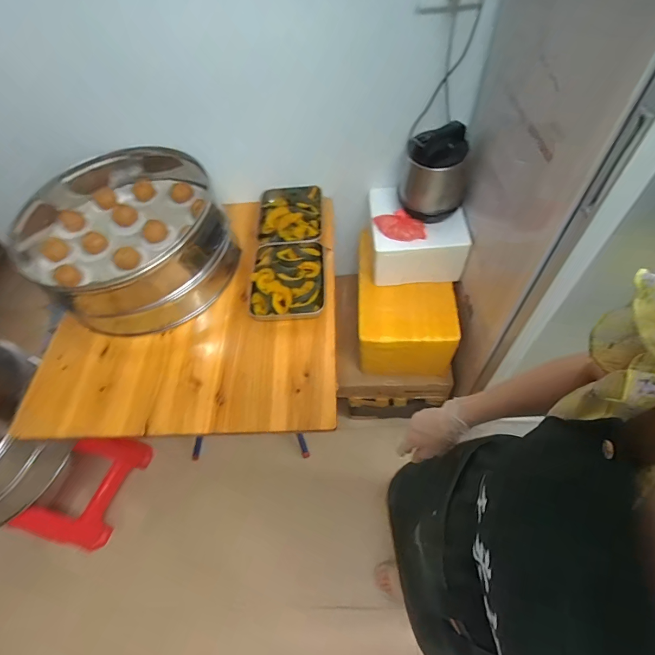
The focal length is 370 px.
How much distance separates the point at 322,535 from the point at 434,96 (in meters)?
1.421

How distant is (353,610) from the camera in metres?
1.177

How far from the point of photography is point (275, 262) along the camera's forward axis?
96.3 cm

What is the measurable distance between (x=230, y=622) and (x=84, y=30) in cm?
178.1

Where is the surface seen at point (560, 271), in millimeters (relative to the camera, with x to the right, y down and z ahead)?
(413, -100, 651)

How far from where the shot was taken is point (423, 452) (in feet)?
2.048

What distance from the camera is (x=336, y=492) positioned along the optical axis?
1417 millimetres

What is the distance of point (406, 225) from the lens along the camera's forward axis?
1042 millimetres

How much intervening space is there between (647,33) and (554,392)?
0.591 m

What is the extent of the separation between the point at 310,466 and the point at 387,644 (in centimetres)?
59.1

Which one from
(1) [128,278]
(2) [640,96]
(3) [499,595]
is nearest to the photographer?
(3) [499,595]

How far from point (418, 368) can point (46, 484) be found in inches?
46.32

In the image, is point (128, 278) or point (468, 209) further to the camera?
point (468, 209)

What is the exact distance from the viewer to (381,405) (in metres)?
1.355

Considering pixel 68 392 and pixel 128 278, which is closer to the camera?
pixel 128 278

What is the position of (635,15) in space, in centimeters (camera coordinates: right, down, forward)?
(43.2, -43.6, 51.4)

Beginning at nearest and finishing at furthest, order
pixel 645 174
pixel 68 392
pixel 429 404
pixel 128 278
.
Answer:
pixel 645 174, pixel 128 278, pixel 68 392, pixel 429 404

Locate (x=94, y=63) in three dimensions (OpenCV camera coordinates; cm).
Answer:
(-67.8, -76.8, 106.6)

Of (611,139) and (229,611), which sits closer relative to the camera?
(611,139)

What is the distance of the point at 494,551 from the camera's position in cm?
31.7

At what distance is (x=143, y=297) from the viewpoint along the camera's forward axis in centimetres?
92.5

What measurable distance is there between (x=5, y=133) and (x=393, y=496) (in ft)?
5.136

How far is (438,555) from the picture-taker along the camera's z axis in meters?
0.498
